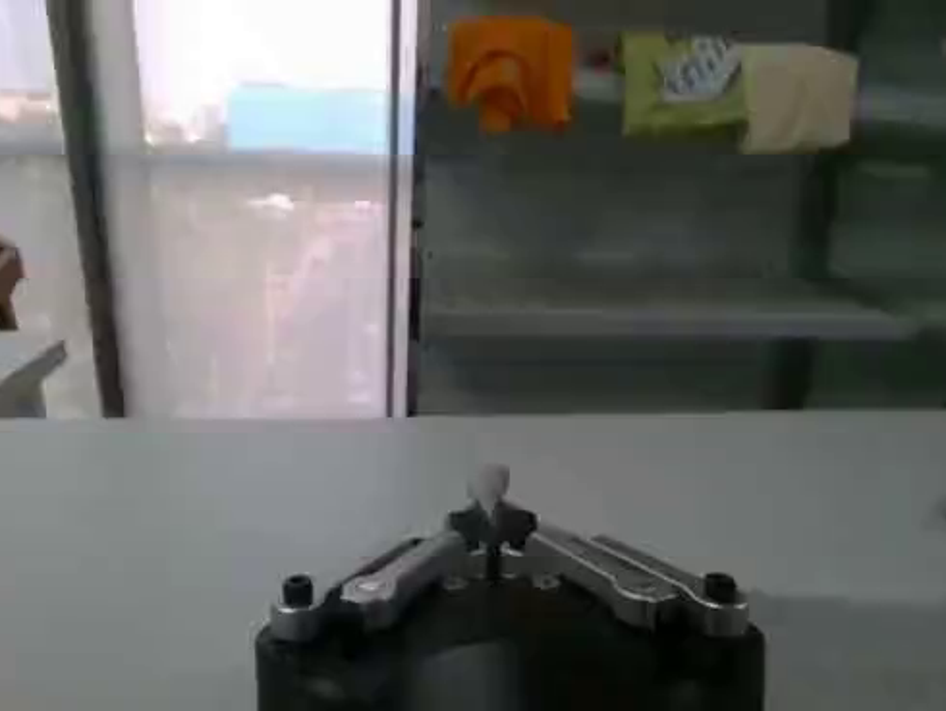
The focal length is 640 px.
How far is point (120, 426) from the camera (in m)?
0.435
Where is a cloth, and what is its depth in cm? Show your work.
Location: (510, 62)
Opposite edges: (448, 74), (572, 74)
Size in pixels = 572 - 448 = 124 px
Real size ≈ 17.9 cm
Distance = focal length × real size / size in pixels = 640 × 17.9 / 124 = 92.4 cm
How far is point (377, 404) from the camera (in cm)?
167.4
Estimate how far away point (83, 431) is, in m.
0.426
